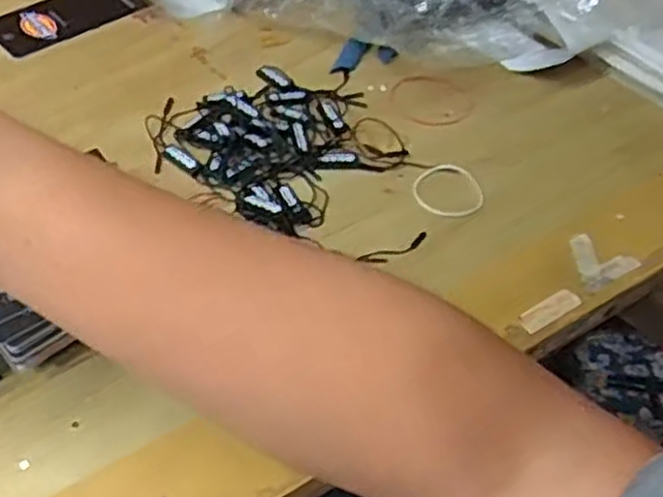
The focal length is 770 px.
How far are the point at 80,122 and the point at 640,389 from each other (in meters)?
0.74

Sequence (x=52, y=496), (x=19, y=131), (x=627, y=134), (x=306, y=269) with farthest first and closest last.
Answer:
(x=627, y=134) > (x=52, y=496) > (x=306, y=269) > (x=19, y=131)

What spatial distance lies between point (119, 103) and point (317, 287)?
28.9 centimetres

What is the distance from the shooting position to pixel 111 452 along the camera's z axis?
32.4cm

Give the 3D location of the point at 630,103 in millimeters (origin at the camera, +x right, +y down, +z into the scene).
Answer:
(192, -93, 519)

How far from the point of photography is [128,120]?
0.47m

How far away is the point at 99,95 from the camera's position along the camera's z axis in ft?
1.57

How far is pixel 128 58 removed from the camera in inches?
19.79

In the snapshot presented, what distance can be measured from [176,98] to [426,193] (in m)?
0.17

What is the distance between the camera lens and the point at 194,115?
1.534 feet

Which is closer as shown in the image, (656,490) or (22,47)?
(656,490)

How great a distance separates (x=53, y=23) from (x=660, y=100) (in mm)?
405

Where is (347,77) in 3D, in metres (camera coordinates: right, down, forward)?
(0.009, -0.111, 0.517)

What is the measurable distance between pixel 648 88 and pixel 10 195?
1.438ft

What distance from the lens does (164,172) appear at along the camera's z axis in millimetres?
442

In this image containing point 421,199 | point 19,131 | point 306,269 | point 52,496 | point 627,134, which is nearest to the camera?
point 19,131

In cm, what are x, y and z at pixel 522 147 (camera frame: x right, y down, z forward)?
(11.5, -6.0, 47.9)

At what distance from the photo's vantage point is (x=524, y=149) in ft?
1.57

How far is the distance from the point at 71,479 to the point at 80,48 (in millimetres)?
301

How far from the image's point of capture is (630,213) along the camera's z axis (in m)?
0.46

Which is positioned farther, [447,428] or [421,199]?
[421,199]

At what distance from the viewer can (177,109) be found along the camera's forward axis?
475 millimetres
